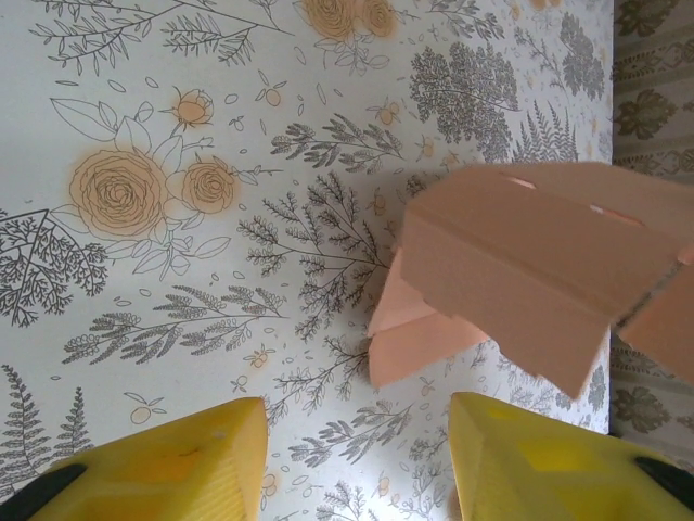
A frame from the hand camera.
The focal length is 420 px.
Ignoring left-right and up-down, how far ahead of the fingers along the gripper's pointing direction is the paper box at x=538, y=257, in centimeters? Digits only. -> 7.0
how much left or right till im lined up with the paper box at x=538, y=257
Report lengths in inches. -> 2.6 right
